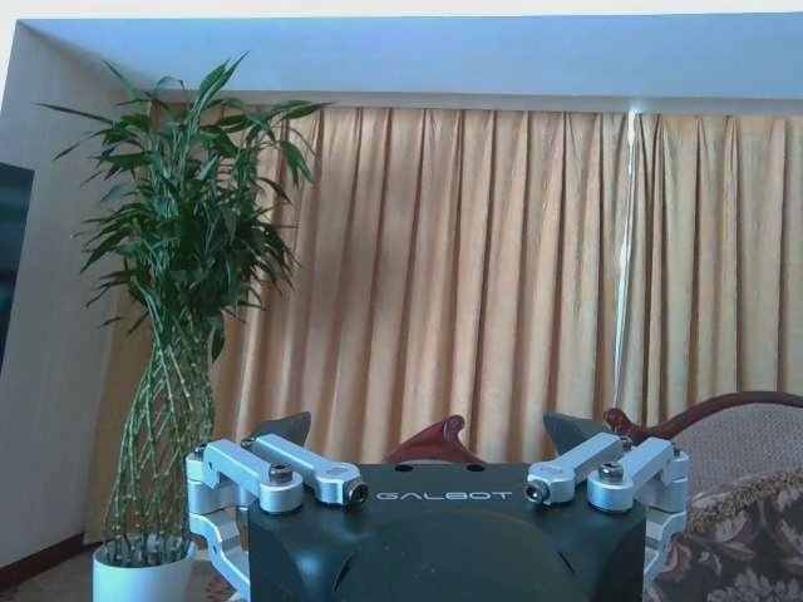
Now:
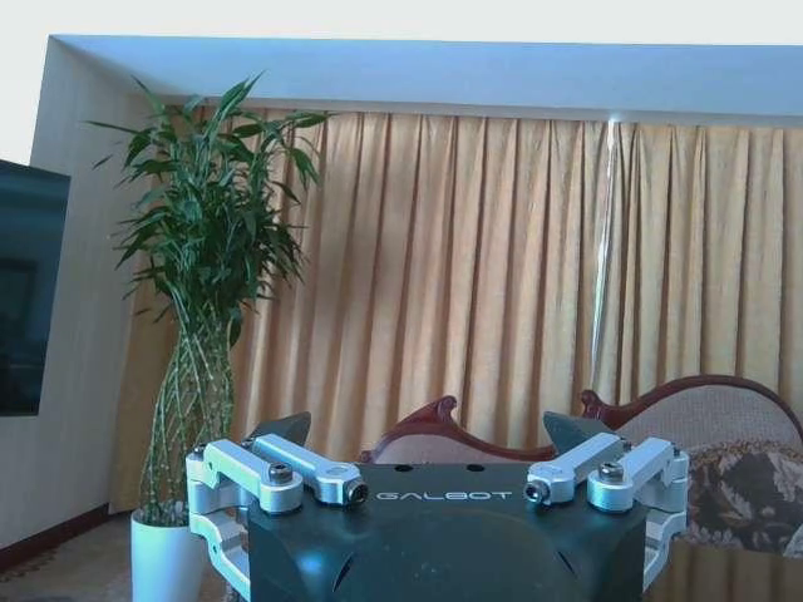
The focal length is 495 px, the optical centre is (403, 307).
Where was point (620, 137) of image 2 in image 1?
[641, 129]
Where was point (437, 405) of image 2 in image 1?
[443, 426]
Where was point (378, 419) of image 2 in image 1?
[378, 440]
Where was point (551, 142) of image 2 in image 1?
[566, 136]
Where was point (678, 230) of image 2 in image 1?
[708, 230]
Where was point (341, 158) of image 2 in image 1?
[339, 156]
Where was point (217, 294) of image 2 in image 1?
[196, 300]
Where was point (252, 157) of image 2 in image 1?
[236, 150]
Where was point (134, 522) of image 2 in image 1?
[97, 562]
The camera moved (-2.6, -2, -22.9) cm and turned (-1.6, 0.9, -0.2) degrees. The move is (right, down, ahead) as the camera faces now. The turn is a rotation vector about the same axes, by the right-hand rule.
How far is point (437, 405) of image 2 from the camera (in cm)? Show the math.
Match in image 1: (443, 426)
Lens distortion: small
Without the rotation = (443, 426) rotated by (1.6, -0.9, 0.2) degrees = (435, 411)
Disparity in y = 411 - 405 = 6 px, too small to triangulate
Depth by eye ~ 201.6 cm
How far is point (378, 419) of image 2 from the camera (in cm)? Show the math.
Match in image 1: (378, 440)
Lens distortion: small
Without the rotation = (378, 440) rotated by (1.6, -0.9, 0.2) degrees = (370, 425)
Disparity in x = 370 - 378 = -8 px, too small to triangulate
Depth by eye ~ 259.8 cm
